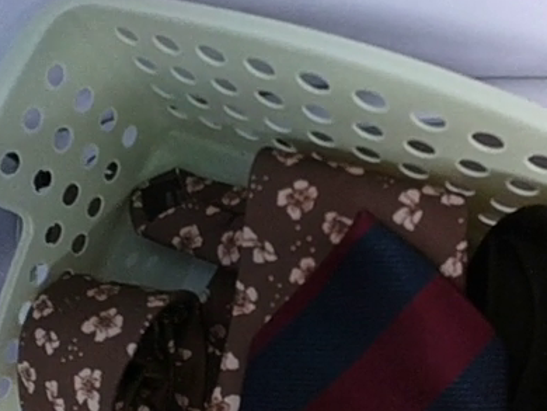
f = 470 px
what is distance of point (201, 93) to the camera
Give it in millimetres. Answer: Maybe 149 millimetres.
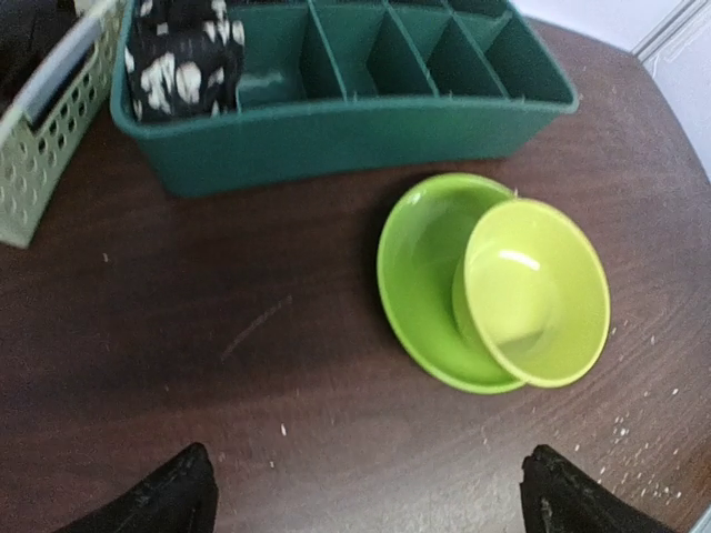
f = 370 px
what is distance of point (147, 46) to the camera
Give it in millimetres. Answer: Maybe 155 millimetres.
